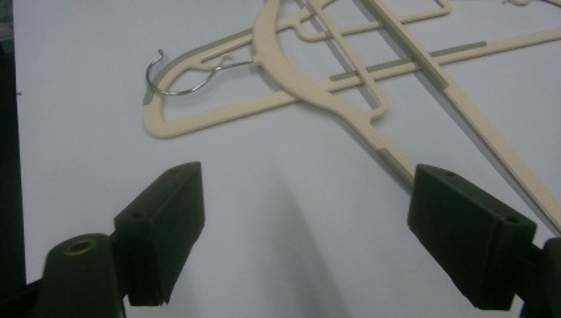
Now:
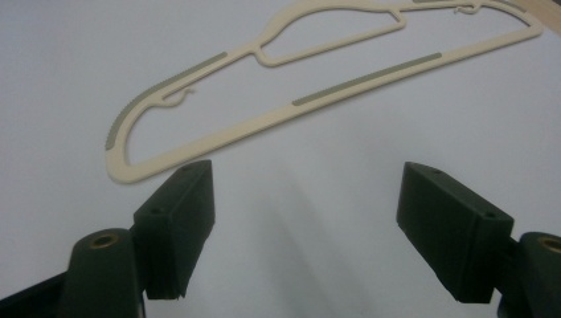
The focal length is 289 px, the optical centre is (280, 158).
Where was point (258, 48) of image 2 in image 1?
[298, 22]
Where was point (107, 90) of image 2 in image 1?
[148, 50]
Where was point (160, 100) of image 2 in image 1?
[199, 63]
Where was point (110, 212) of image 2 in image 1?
[144, 163]
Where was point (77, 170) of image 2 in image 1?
[115, 121]
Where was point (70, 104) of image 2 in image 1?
[113, 59]
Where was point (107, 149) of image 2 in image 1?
[145, 103]
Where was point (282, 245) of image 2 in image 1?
[311, 212]
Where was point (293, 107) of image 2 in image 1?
[329, 82]
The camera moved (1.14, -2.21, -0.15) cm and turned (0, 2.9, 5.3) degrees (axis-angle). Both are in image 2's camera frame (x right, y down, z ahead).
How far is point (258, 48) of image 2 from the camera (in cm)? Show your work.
In image 1: (298, 22)
Lens distortion: small
Without the rotation = (298, 22) rotated by (0, -2.9, -5.3) degrees = (271, 22)
Disparity in y = 22 - 48 = -26 px
Pixels from centre = 22 - 158 = -136 px
Depth = (focal length * move down - pixels from centre * move ahead) / disparity = (289 * (-2.21) - (-136) * (-0.15)) / (-26) = (-638.69 - 20.4) / (-26) = -659.09 / (-26) = 25.3 cm
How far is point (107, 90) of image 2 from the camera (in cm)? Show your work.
In image 1: (148, 50)
Lens distortion: small
Without the rotation = (148, 50) rotated by (0, -2.9, -5.3) degrees = (120, 61)
Disparity in y = 61 - 90 = -29 px
Pixels from centre = 61 - 158 = -97 px
Depth = (focal length * move down - pixels from centre * move ahead) / disparity = (289 * (-2.21) - (-97) * (-0.15)) / (-29) = (-638.69 - 14.55) / (-29) = -653.24 / (-29) = 22.5 cm
